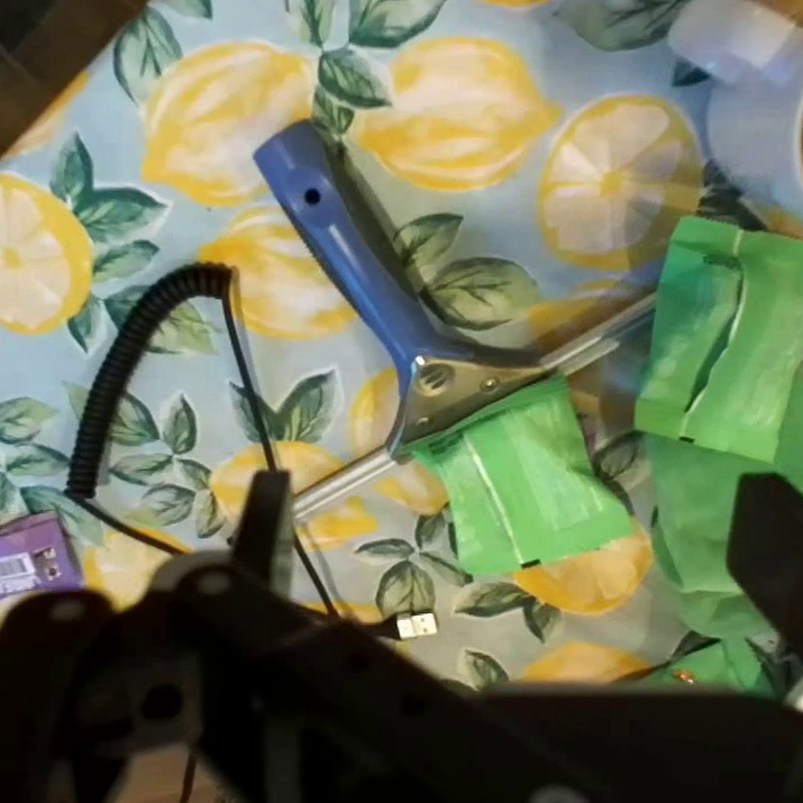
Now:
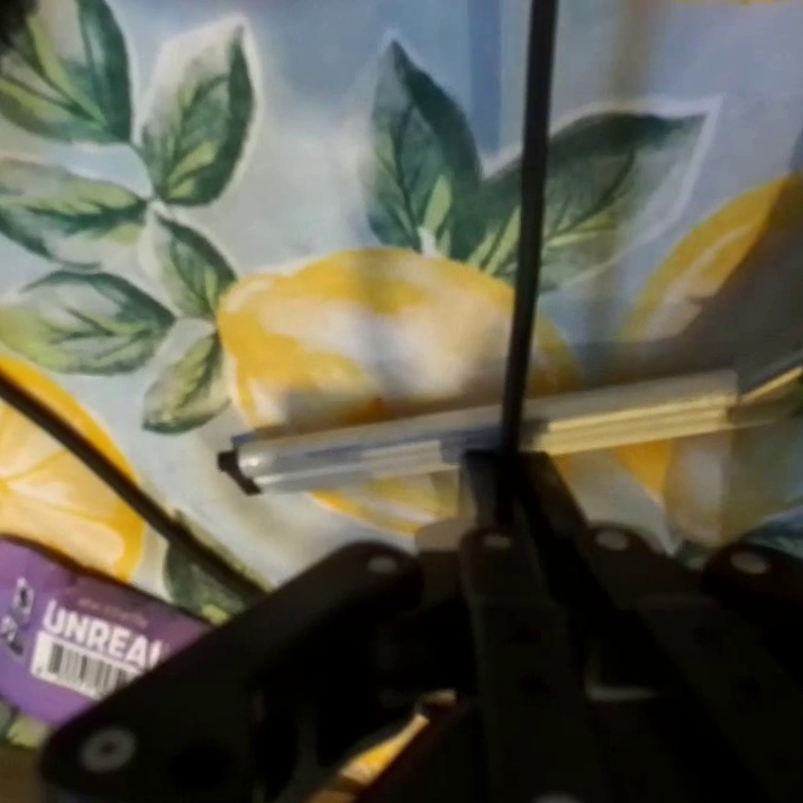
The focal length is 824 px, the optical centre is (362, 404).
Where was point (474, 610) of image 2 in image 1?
on the gripper
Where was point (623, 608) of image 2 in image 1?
on the gripper
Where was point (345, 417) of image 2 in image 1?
hidden
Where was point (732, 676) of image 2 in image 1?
on the gripper
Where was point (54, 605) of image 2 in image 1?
hidden
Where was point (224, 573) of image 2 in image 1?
hidden
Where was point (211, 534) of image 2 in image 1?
hidden
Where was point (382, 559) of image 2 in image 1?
on the gripper
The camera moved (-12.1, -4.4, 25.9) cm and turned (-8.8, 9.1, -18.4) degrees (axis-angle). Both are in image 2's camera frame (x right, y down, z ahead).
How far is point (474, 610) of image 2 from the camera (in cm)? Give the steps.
Same point in image 1: it moves with the camera, so can't triangulate
Estimated depth: about 10.3 cm
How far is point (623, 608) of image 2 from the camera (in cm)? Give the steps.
Same point in image 1: it moves with the camera, so can't triangulate
Estimated depth: about 10.7 cm
